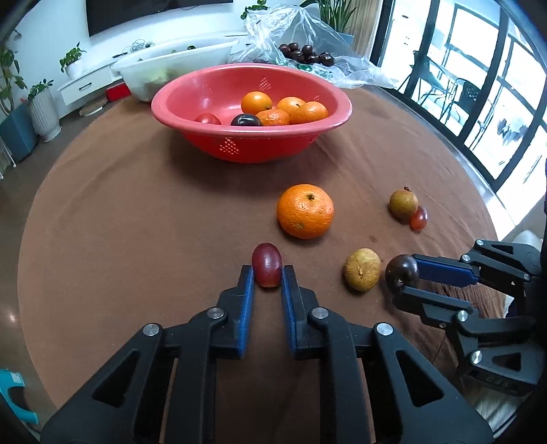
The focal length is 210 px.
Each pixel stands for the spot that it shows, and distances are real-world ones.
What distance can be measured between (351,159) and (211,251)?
0.563 ft

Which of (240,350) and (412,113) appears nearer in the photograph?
(240,350)

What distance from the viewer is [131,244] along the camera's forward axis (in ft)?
0.45

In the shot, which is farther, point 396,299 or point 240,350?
point 396,299

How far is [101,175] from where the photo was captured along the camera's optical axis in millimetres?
175

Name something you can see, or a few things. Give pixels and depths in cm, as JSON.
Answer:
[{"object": "orange", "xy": [305, 210], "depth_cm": 13.1}, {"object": "red grape", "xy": [267, 263], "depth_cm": 12.1}, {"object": "brown tablecloth", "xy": [137, 222], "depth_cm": 14.7}, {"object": "red bowl", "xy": [251, 147], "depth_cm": 15.3}]

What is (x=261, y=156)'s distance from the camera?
17.0 cm

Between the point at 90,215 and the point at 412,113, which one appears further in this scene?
the point at 412,113

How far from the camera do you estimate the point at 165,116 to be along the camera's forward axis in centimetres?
13.6

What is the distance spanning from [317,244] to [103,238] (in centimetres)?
17.2

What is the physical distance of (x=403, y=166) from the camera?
0.715ft

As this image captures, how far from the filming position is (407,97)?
5.711 ft

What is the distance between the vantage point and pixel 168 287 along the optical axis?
0.12 metres

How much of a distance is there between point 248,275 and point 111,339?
0.11 meters

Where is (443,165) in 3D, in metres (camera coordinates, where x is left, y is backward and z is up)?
(-0.283, -0.241, 0.086)

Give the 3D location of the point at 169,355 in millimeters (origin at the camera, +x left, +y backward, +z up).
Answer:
(38, -63, -53)

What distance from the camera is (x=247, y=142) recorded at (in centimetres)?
14.6

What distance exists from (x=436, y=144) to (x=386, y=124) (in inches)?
4.66
